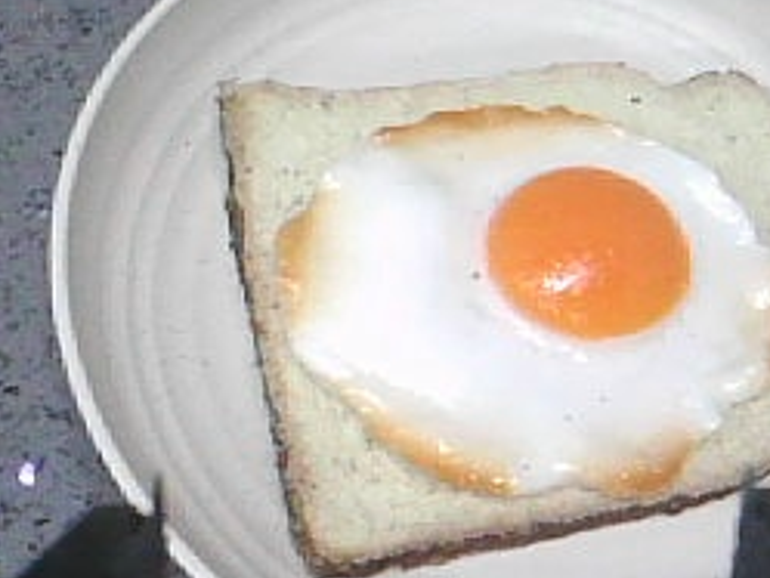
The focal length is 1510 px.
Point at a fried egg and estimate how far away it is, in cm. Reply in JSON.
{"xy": [533, 292], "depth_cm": 29.8}
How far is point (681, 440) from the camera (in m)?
0.293
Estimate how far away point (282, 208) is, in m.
0.305
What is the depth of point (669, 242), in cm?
30.8
